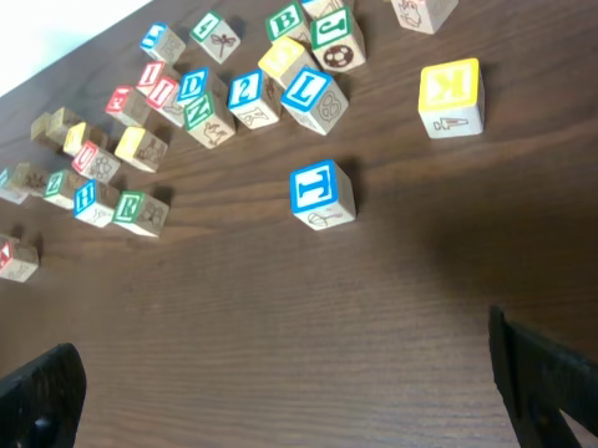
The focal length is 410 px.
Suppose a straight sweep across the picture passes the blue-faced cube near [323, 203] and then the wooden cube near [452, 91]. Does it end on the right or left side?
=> right
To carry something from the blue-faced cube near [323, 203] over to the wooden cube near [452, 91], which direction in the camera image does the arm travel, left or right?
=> right
